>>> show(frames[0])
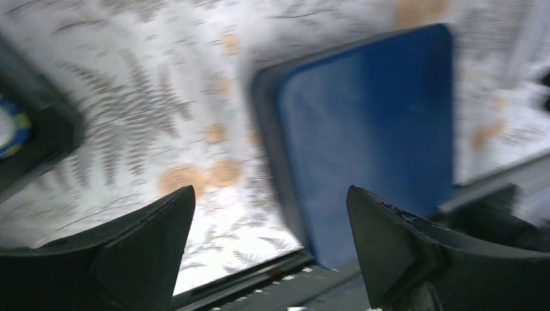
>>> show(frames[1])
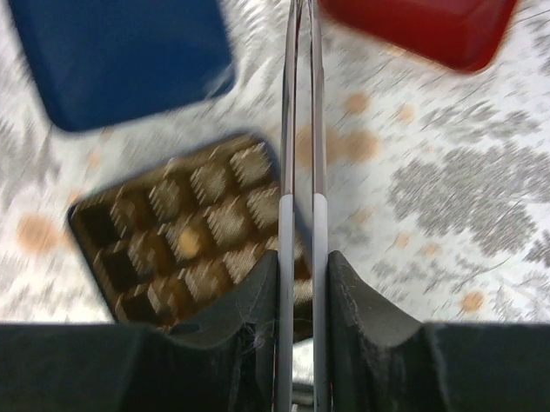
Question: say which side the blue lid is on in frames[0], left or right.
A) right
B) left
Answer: A)

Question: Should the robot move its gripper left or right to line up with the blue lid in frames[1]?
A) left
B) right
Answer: A)

